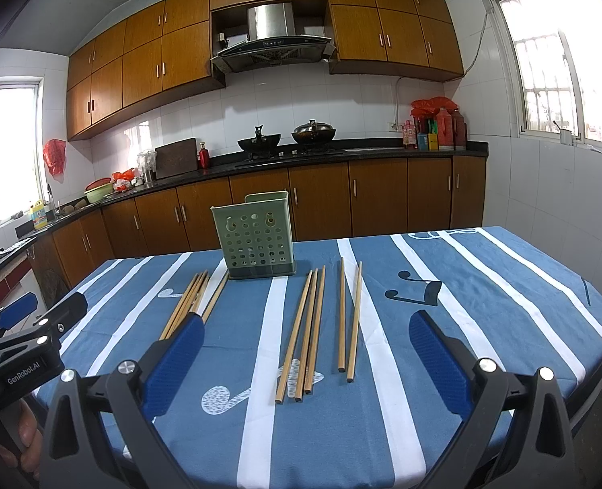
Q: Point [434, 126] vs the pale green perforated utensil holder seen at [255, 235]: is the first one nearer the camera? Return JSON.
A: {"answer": false}
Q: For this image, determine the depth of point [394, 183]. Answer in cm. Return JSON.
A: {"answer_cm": 153.1}
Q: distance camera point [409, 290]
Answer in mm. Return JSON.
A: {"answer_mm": 360}
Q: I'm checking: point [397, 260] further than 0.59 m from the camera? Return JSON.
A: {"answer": false}
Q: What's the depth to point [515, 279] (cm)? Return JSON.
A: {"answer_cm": 32.4}
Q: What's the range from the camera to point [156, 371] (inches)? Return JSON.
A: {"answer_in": 2.6}
